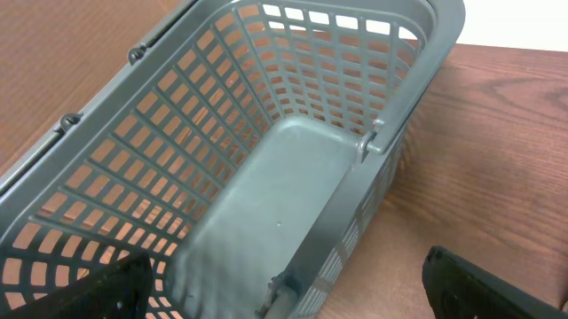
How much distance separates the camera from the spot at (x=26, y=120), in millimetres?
It's about 392 mm away.
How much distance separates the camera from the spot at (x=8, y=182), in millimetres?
It's about 262 mm away.
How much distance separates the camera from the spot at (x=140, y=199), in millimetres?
It's about 375 mm away.
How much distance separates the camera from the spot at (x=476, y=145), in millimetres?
It's about 436 mm away.
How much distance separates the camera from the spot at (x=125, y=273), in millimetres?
It's about 80 mm away.
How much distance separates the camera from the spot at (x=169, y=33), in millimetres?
It's about 326 mm away.
